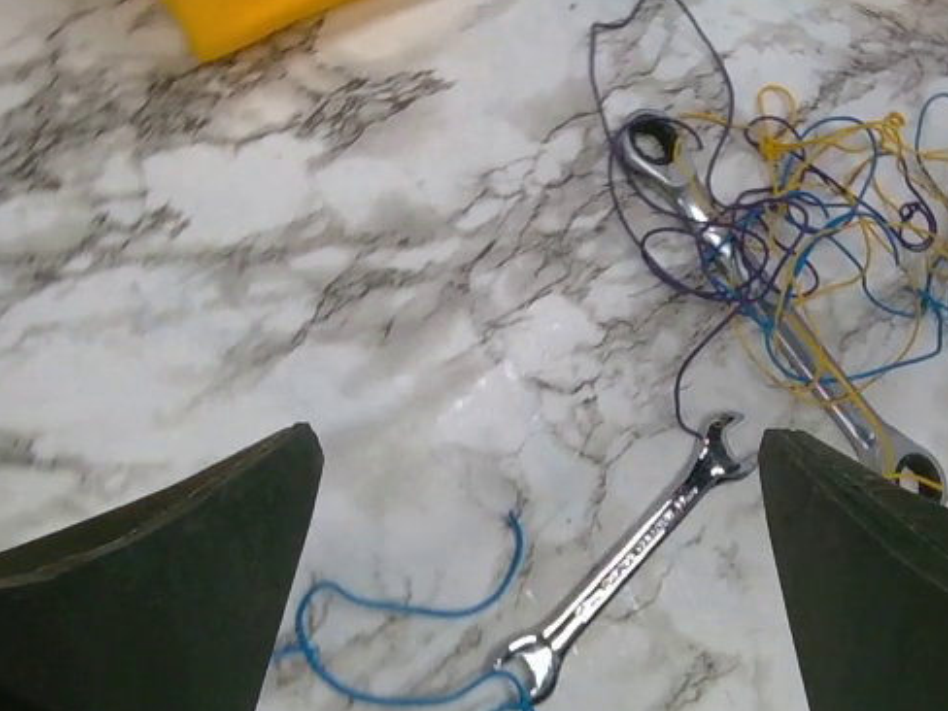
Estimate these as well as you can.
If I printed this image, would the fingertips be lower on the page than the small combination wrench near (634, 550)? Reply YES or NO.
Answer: NO
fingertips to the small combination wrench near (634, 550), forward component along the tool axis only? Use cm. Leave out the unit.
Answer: 5.2
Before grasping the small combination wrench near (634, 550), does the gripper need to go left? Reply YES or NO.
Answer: NO
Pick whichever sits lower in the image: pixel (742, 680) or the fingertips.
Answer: pixel (742, 680)
